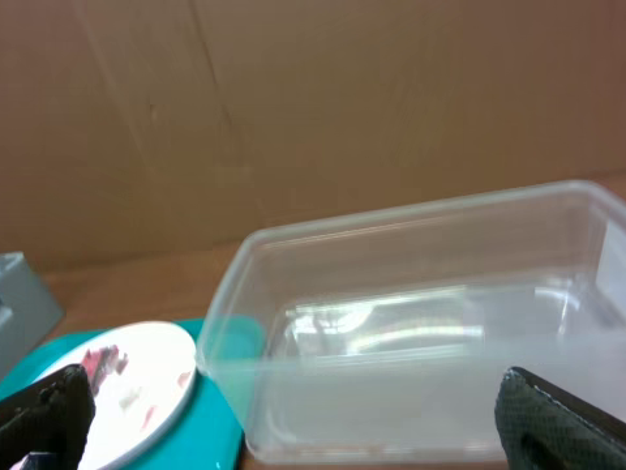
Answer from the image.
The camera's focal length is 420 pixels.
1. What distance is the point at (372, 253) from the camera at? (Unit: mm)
About 424 mm from the camera.
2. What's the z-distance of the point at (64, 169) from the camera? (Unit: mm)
I'd say 626 mm.
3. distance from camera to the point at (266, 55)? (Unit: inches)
Estimated at 21.0 in.
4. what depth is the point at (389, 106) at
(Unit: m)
It's roughly 0.559 m from the lens.
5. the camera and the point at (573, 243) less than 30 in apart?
Yes.
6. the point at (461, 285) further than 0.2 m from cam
Yes.
